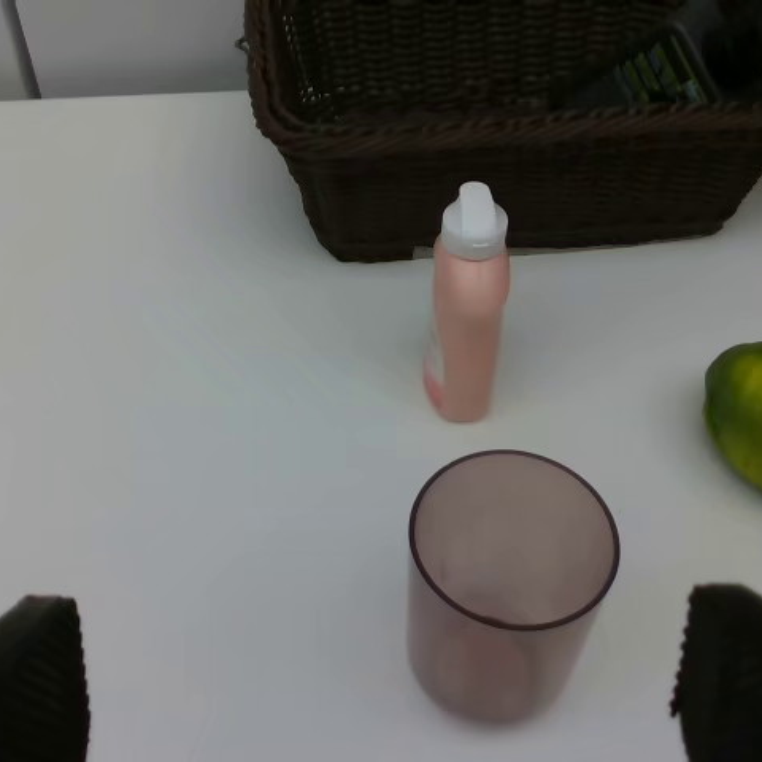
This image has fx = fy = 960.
Suppose the camera sits at the origin with axes x right, y down, z forward. Where, in cm, is the cup? -> [6.1, 5.8, 36.9]
Using a camera-centered coordinate system with x right, y down, z forward, where is the pink bottle, in cm? -> [4.9, -5.6, 40.7]
